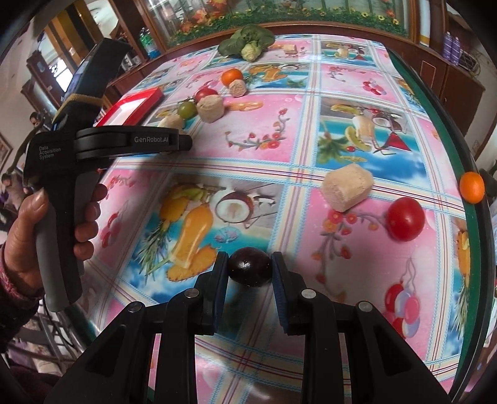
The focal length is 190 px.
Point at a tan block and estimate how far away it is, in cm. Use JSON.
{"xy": [346, 186], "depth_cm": 11.1}
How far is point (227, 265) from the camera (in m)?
0.106
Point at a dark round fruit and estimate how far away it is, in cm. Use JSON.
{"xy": [250, 272], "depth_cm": 10.3}
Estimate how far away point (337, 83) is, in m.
0.218
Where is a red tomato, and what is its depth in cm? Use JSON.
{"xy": [405, 222], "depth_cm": 9.4}
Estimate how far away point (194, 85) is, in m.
0.318
